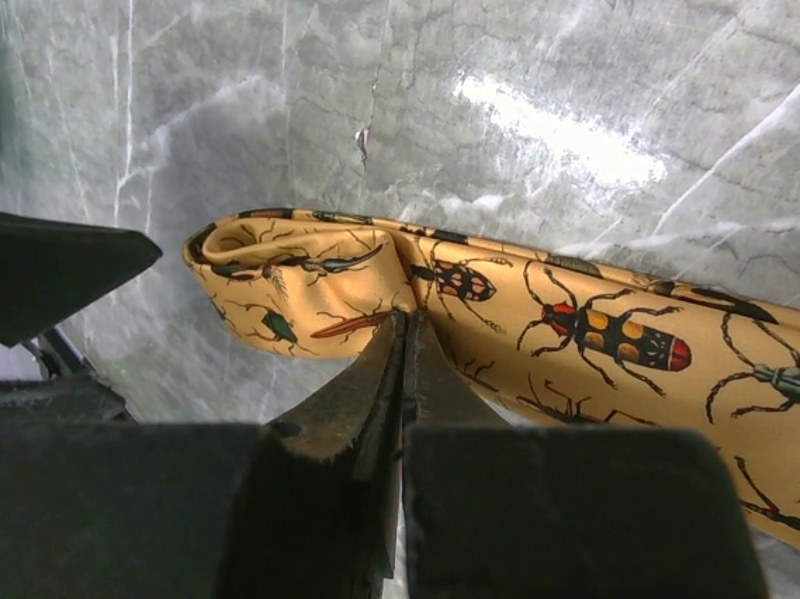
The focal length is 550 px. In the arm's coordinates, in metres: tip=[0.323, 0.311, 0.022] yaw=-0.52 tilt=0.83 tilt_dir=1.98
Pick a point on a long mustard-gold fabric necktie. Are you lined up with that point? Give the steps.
Long mustard-gold fabric necktie: at (565, 339)
Where the gripper would land if lowered straight down: (428, 315)
Error right in the image ≈ 0.046 m
Error up in the image ≈ 0.016 m (as if seen from straight overhead; perspective puts the point's pixel below the landing spot)
Image right, in the arm's axes = (cos(yaw), sin(yaw)) = (cos(-0.52), sin(-0.52)) = (0.868, -0.497)
Image up, in the arm's axes = (-sin(yaw), cos(yaw)) = (0.497, 0.868)
Move = error right × image right + error up × image up = 0.046 × (0.868, -0.497) + 0.016 × (0.497, 0.868) = (0.048, -0.009) m
New position = tip + move = (0.323, 0.311) + (0.048, -0.009) = (0.371, 0.302) m
Length of the move = √(0.048² + (-0.009)²) = 0.049 m
Lined up (within 0.02 m)? 0.049 ≥ 0.02, so no
